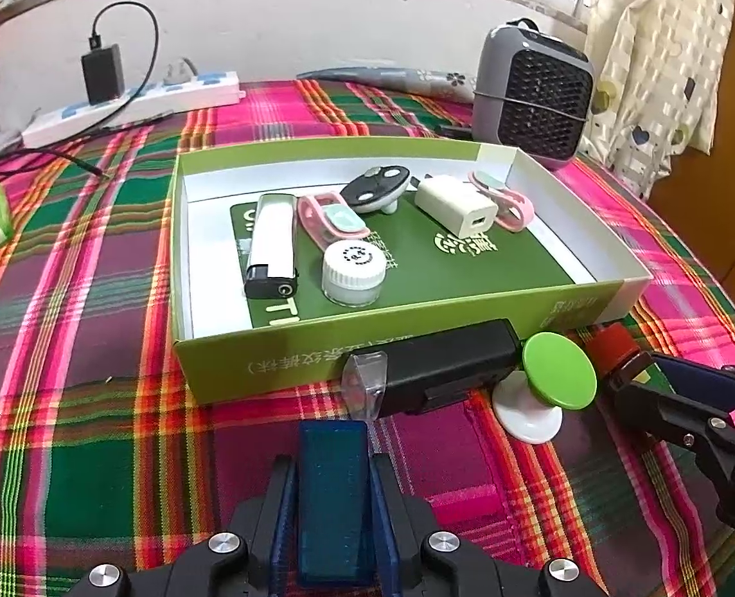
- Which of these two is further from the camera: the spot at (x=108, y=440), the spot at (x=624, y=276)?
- the spot at (x=624, y=276)
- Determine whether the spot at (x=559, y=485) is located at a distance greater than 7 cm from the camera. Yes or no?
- yes
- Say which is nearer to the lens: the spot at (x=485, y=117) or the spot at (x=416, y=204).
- the spot at (x=416, y=204)
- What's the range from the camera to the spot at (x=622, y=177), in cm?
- 85 cm
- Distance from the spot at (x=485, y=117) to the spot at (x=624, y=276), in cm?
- 19 cm
